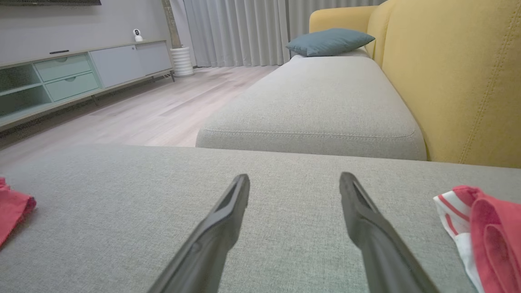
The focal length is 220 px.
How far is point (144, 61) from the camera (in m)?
2.388
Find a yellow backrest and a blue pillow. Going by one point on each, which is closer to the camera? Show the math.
Yellow backrest: at (479, 63), depth ≈ 34.4 cm
Blue pillow: at (336, 41), depth ≈ 143.0 cm
Depths: 34.4 < 143.0
Closer to the camera: yellow backrest
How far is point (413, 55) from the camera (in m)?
0.675
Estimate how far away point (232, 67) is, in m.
3.573
